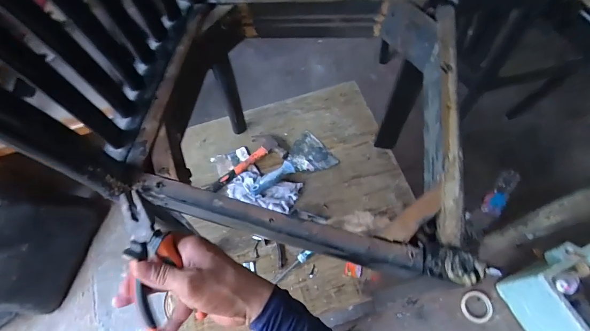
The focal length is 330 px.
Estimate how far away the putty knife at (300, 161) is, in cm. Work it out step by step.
Opposite edges: (313, 134), (254, 195)
Real span parallel to the image plane ≈ 21.2 cm
Span in pixels = √((313 − 254)² + (195 − 134)²) = 85 px
Distance from the camera = focal length × real span / span in pixels = 330 × 21.2 / 85 = 82.3 cm
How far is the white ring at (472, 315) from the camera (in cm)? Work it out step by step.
Opposite edges: (477, 289), (477, 324)
Real span parallel to the image plane ≈ 12.1 cm
Span in pixels = 324 − 289 = 35 px
Distance from the camera = focal length × real span / span in pixels = 330 × 12.1 / 35 = 114.1 cm
